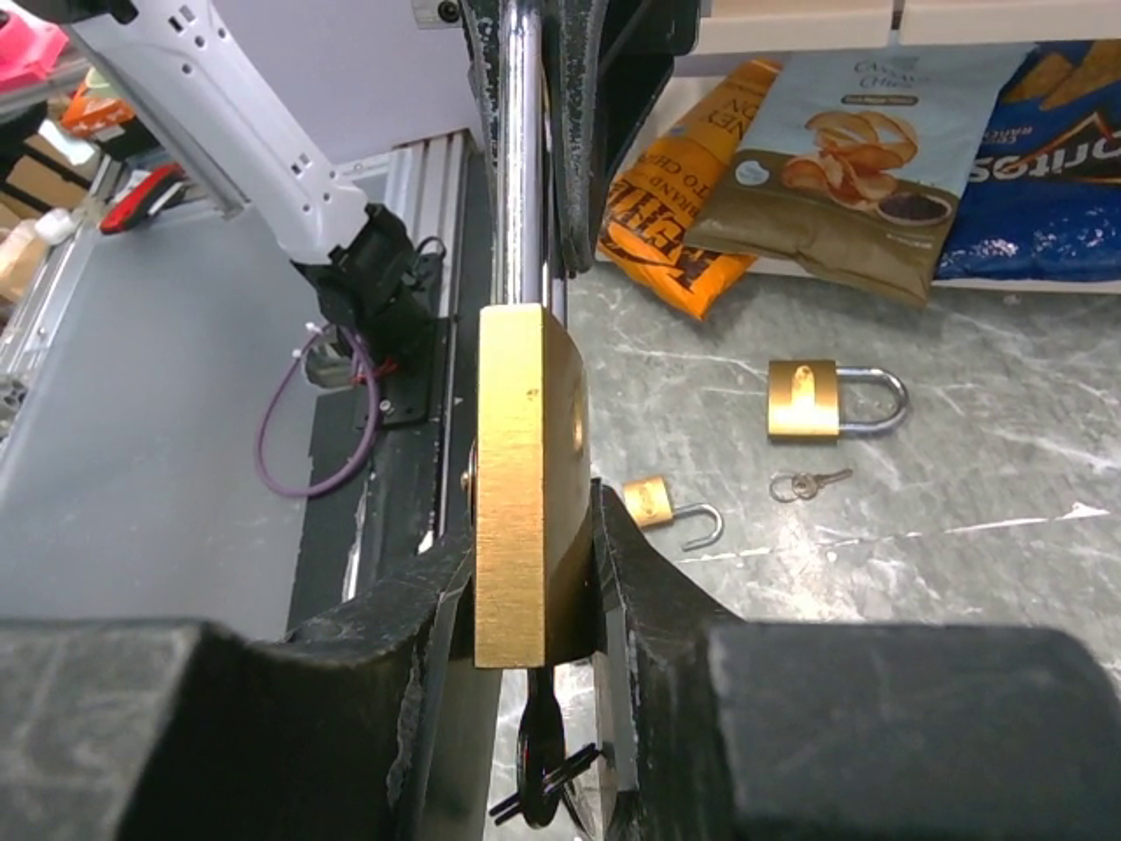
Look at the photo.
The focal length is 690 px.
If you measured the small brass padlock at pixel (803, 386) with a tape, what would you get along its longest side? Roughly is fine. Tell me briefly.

It's about 10cm long.

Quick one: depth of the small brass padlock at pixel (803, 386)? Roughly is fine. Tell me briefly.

The depth is 52cm.

